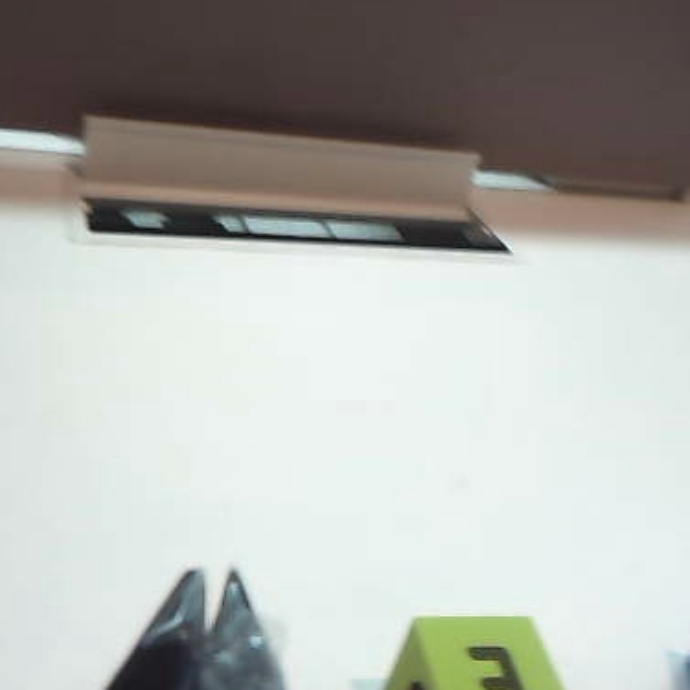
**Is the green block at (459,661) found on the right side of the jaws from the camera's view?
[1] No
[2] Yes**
2

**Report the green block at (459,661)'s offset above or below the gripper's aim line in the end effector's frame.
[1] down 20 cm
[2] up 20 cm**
1

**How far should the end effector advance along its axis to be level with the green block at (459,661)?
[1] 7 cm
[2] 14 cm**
2

